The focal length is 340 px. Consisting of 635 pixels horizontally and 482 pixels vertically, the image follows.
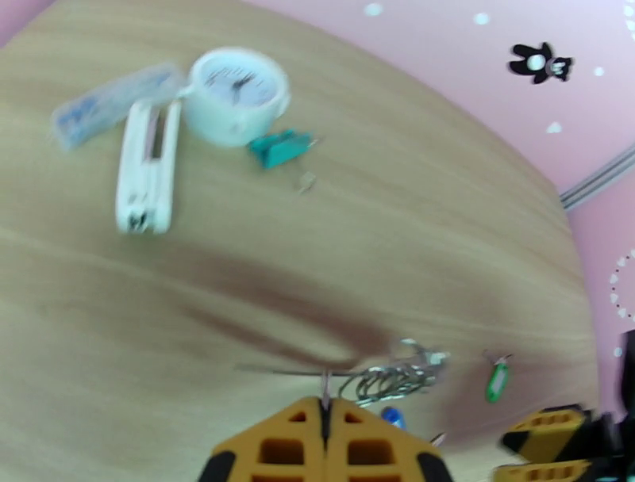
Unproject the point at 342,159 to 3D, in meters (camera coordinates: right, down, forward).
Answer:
(0.017, -0.086, 0.315)

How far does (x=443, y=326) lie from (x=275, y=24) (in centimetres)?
43.3

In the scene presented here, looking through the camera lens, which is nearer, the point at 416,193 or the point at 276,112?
the point at 276,112

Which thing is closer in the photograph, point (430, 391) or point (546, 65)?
point (430, 391)

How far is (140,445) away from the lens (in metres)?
0.14

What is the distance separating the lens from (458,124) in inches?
19.29

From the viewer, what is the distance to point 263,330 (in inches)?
8.37

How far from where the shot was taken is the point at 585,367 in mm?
431

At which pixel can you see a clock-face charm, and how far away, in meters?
(238, 85), 0.249 meters

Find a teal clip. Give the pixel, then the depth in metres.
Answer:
(278, 149), 0.260 metres

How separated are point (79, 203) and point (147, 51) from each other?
7.59 inches

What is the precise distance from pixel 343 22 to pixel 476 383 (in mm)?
516

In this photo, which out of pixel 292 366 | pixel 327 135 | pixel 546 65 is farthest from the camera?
pixel 546 65

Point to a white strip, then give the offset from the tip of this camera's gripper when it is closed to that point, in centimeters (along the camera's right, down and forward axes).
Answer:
[148, 179], offset (-11.4, -9.3, 9.5)

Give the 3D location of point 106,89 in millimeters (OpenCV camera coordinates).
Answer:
(-183, -134, 205)

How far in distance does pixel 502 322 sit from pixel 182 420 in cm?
34.1

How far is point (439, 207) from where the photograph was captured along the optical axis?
361 millimetres

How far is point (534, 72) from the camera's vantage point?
0.44 meters

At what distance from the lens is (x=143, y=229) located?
0.19m

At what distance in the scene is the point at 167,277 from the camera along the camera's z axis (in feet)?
0.64
